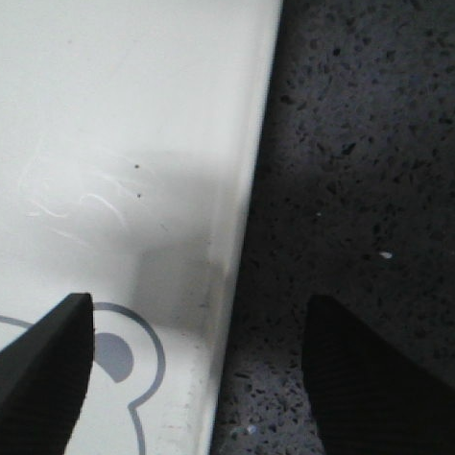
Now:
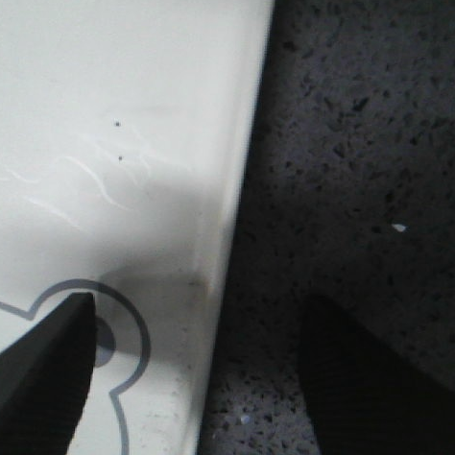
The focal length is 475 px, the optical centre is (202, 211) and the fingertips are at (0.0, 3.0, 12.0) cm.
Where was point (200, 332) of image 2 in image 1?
[210, 349]
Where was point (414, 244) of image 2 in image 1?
[399, 270]
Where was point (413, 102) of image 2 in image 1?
[394, 146]
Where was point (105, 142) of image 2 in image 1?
[125, 182]
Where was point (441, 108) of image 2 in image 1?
[419, 152]
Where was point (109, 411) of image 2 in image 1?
[128, 423]
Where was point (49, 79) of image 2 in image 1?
[78, 128]
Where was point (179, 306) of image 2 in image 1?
[191, 326]
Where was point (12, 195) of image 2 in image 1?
[43, 228]
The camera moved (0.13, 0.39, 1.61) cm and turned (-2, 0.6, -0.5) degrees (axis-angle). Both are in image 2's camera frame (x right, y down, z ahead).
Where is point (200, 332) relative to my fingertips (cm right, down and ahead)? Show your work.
In image 1: (210, 349)
Lens distortion: small
Without the rotation = (210, 349) rotated by (2, -0.6, 0.5) degrees = (204, 331)
Disparity in x = 204 - 200 = 4 px, too small to triangulate
Depth by eye ≈ 12.7 cm
Right of the camera = (x - centre x) * depth / focal length = (200 - 202) * 12.7 / 475 = -0.1 cm
Down from the camera = (y - centre y) * depth / focal length = (332 - 211) * 12.7 / 475 = 3.2 cm
From the fingertips = (right, down, depth) - fingertips = (-0.1, 3.2, 12.7) - (0.0, 3.0, 12.0) = (-0.1, 0.2, 0.7) cm
Between the fingers? maybe
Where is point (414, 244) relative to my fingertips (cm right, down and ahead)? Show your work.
In image 1: (399, 270)
Lens distortion: small
Without the rotation = (399, 270) rotated by (2, -0.6, 0.5) degrees = (392, 255)
Disparity in x = 392 - 414 = -22 px
Pixels from centre = 392 - 202 = 190 px
Depth = (focal length * move right - pixels from centre * move ahead) / disparity = (475 * 0.13 - 190 * 1.61) / (-22) = (61.75 - 305.9) / (-22) = -244.15 / (-22) = 11.1 cm
Right of the camera = (x - centre x) * depth / focal length = (414 - 202) * 11.1 / 475 = 5.0 cm
Down from the camera = (y - centre y) * depth / focal length = (244 - 211) * 11.1 / 475 = 0.8 cm
From the fingertips = (right, down, depth) - fingertips = (5.0, 0.8, 11.1) - (0.0, 3.0, 12.0) = (5.0, -2.2, -0.9) cm
Between the fingers? no
